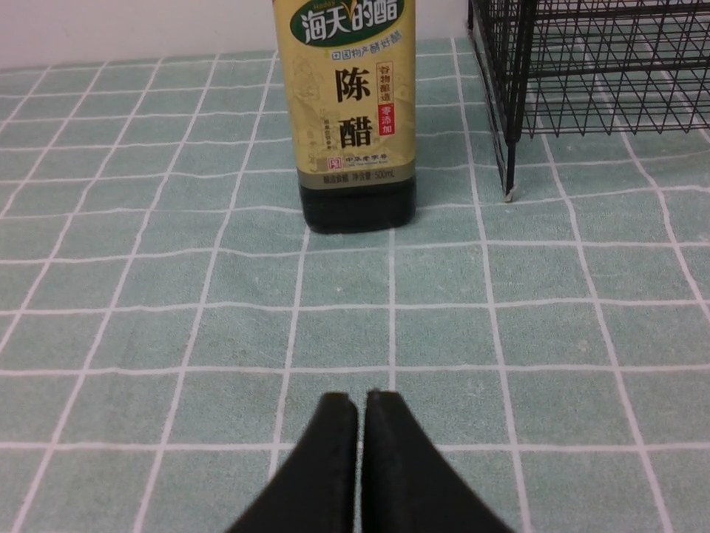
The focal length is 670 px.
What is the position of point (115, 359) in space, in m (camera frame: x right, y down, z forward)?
(-0.112, 0.043, 0.309)

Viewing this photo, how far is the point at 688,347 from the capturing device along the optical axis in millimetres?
300

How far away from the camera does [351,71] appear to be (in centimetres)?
30.7

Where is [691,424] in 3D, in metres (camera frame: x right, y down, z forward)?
(0.135, 0.063, 0.270)

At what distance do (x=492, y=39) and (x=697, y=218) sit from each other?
0.544 feet

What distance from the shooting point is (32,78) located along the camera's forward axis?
0.550 m

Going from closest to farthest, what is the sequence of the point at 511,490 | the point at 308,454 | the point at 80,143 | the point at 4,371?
the point at 308,454 → the point at 511,490 → the point at 4,371 → the point at 80,143

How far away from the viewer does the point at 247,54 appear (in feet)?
1.838

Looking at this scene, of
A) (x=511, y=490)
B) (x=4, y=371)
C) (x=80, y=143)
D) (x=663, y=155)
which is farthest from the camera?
(x=80, y=143)

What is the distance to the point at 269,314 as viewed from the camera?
1.074ft

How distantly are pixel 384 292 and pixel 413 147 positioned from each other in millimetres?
77

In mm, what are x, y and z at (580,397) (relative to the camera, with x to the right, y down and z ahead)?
(94, 55, 282)

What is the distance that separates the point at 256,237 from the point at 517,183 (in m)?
0.157

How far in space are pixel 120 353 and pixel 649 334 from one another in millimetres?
244

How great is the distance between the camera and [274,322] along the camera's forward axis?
32.3cm

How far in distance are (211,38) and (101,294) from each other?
299 mm

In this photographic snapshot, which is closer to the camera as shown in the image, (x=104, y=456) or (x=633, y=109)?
(x=104, y=456)

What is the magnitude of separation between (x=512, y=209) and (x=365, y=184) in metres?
0.090

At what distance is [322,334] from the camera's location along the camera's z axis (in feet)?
1.035

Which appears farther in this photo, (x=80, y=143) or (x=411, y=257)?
(x=80, y=143)

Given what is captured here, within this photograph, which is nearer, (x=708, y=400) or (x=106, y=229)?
(x=708, y=400)

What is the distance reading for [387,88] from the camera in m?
0.314

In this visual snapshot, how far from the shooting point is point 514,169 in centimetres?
40.8
